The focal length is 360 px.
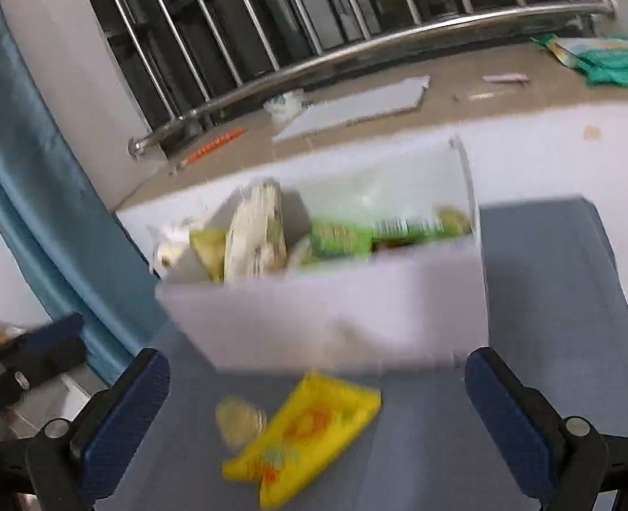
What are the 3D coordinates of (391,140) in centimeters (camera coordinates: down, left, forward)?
(-14.3, -9.7, 42.4)

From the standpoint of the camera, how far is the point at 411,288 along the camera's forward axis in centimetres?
23.0

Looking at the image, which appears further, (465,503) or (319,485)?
(319,485)

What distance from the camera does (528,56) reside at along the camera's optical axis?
54.3 centimetres

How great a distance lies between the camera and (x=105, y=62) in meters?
0.745

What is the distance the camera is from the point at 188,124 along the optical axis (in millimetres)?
1083

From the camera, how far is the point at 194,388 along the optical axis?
1.204 ft

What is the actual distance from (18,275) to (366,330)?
105.3 centimetres

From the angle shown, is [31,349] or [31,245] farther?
[31,245]

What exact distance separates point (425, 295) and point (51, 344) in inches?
10.93

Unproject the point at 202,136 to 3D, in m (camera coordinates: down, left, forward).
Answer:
(-0.375, 0.352, 1.048)

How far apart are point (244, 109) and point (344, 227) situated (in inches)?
31.42

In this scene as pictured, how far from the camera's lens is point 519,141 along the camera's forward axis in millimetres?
366

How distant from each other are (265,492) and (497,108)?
47.4 centimetres

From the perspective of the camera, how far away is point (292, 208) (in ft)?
1.514

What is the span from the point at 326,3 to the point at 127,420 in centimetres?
94.0

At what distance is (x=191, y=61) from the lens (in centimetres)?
88.5

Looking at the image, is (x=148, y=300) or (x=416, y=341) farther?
(x=148, y=300)

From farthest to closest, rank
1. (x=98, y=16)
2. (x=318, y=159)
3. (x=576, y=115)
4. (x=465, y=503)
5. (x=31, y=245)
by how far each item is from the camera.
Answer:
(x=98, y=16)
(x=31, y=245)
(x=318, y=159)
(x=576, y=115)
(x=465, y=503)

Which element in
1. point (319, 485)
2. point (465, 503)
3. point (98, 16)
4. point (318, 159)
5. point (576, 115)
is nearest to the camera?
point (465, 503)

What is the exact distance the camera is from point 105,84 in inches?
29.67

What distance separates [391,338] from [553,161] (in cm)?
31.2

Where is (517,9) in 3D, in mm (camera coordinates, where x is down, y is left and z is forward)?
(-530, -443, 547)
